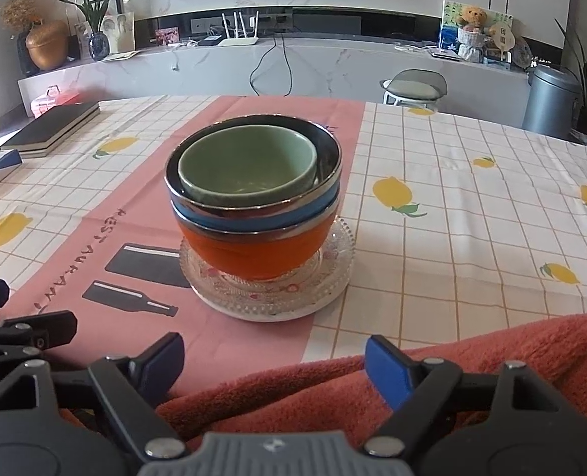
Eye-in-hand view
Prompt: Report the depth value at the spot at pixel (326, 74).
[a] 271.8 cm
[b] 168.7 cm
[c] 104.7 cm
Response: [b] 168.7 cm

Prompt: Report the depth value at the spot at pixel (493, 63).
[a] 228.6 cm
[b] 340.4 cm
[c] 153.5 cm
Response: [c] 153.5 cm

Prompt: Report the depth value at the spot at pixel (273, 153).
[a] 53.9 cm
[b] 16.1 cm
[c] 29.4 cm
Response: [c] 29.4 cm

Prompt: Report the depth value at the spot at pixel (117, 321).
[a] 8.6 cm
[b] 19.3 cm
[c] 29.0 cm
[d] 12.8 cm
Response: [c] 29.0 cm

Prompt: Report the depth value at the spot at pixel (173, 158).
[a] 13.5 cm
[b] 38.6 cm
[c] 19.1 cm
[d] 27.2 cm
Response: [d] 27.2 cm

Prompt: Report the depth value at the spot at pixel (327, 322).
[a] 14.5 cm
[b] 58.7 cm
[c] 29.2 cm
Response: [c] 29.2 cm

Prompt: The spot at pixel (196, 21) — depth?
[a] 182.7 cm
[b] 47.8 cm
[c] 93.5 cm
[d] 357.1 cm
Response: [a] 182.7 cm

